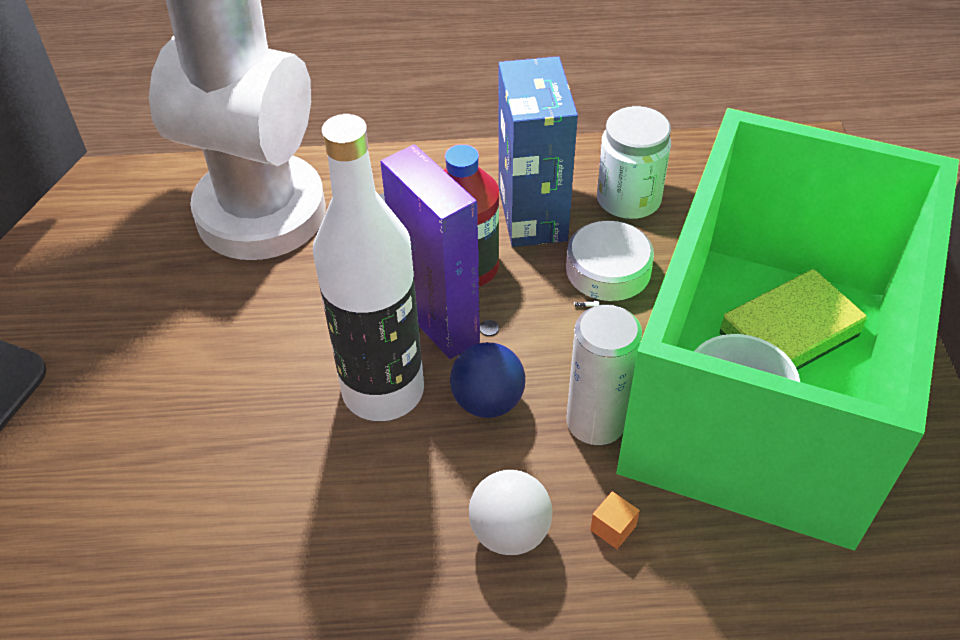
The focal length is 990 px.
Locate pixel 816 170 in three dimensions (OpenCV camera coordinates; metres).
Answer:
(0.304, -0.135, 0.895)

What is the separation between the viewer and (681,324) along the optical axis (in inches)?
35.88

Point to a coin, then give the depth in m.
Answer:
(489, 328), 0.953 m

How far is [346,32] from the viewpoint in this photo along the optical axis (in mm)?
2437

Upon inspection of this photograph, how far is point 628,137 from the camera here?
979 mm

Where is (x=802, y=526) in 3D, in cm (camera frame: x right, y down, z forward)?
(26.2, 16.7, 80.3)

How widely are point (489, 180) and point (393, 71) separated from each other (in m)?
1.493

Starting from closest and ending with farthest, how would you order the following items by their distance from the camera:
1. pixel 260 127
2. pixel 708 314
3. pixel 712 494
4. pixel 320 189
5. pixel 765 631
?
pixel 765 631, pixel 712 494, pixel 260 127, pixel 708 314, pixel 320 189

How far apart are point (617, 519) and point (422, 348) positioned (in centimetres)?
25.9

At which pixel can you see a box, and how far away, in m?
(536, 150), 0.929 m

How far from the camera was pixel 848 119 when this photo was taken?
2.195 meters

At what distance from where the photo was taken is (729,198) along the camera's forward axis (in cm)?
95.5

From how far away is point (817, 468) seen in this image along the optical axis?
74.1cm

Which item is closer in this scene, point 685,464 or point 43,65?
point 685,464

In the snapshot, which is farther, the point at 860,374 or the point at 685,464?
the point at 860,374

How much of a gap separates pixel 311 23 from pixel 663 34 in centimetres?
86.9

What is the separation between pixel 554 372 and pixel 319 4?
187.1cm

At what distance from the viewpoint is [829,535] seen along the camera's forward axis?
0.798 meters

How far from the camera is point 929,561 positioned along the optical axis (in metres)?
0.794
